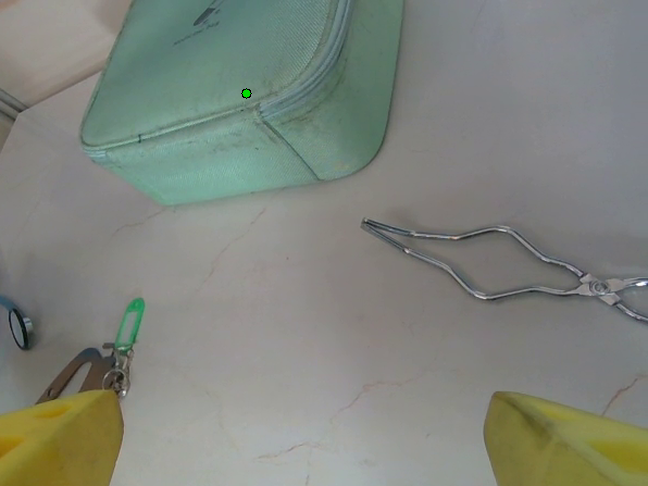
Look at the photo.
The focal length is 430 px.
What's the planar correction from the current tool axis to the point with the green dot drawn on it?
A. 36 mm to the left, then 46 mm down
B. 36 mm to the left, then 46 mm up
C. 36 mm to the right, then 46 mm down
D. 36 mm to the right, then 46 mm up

B

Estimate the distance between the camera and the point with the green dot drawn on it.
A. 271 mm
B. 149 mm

A

